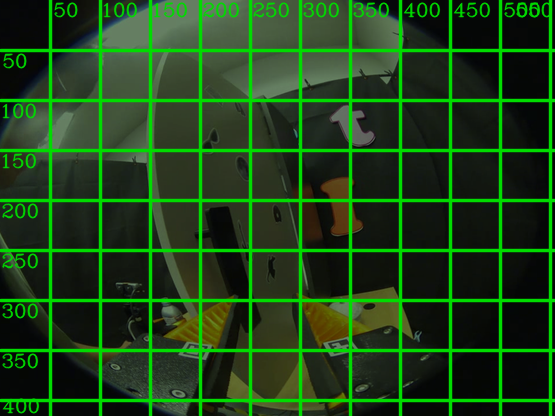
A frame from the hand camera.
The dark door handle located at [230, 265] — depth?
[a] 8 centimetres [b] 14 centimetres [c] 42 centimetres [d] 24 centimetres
[b]
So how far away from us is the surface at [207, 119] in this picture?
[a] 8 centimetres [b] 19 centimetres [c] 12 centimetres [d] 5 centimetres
[b]
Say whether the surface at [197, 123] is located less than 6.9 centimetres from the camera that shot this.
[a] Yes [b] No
[b]
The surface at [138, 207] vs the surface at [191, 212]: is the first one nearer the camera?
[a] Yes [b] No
[b]
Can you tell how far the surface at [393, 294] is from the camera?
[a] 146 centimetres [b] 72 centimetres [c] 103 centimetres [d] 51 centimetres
[d]
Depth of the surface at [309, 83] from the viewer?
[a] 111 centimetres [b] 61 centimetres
[b]
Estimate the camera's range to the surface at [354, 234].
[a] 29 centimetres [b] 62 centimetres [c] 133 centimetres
[b]
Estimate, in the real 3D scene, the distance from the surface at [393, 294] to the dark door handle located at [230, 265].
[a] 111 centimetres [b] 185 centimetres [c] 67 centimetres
[c]
